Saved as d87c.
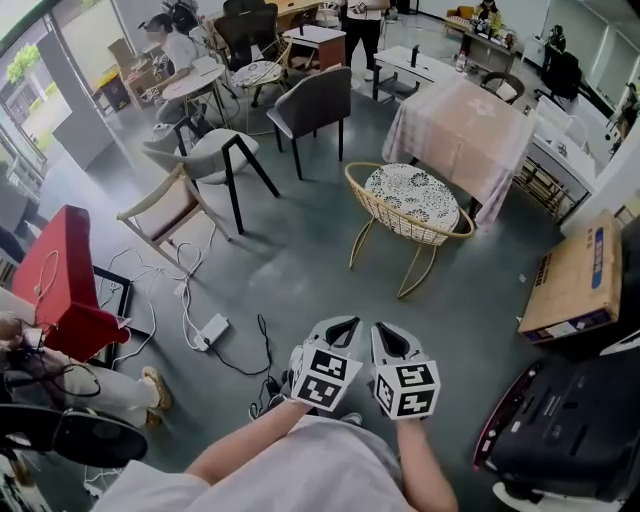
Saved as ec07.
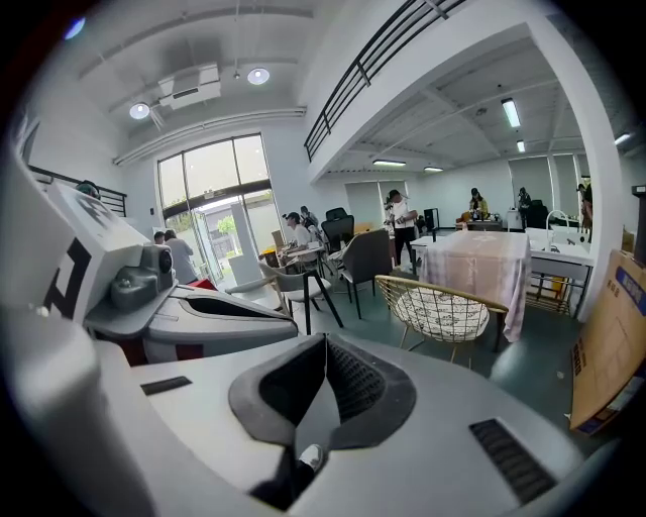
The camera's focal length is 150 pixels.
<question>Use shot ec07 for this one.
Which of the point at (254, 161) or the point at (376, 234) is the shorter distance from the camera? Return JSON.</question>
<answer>{"value": "point at (376, 234)"}</answer>
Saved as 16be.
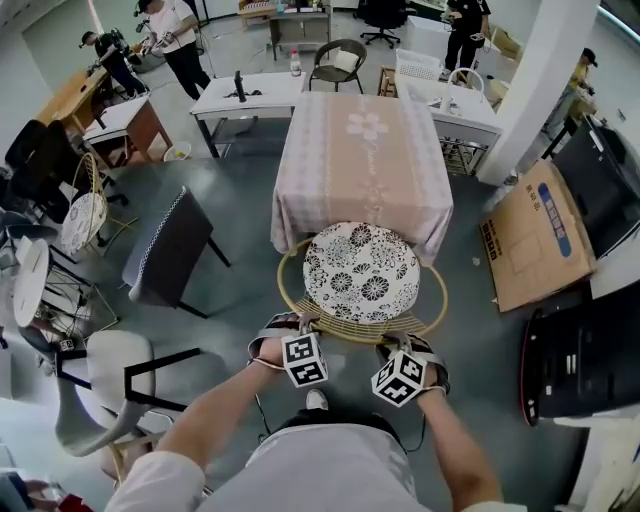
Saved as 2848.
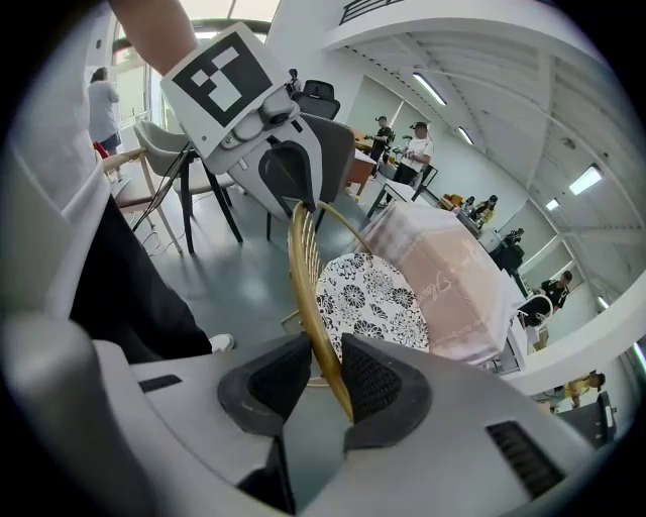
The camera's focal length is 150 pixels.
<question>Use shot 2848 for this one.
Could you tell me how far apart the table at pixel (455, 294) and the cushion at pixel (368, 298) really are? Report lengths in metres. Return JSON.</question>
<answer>{"value_m": 0.26}</answer>
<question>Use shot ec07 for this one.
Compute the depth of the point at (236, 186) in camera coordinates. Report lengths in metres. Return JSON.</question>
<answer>{"value_m": 3.79}</answer>
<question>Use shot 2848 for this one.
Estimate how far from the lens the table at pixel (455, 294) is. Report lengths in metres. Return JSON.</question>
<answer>{"value_m": 0.36}</answer>
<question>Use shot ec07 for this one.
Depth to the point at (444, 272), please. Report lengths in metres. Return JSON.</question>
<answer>{"value_m": 0.83}</answer>
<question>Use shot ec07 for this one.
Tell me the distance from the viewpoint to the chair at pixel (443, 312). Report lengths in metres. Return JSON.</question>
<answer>{"value_m": 0.56}</answer>
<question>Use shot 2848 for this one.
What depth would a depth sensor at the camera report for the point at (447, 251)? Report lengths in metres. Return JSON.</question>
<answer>{"value_m": 0.44}</answer>
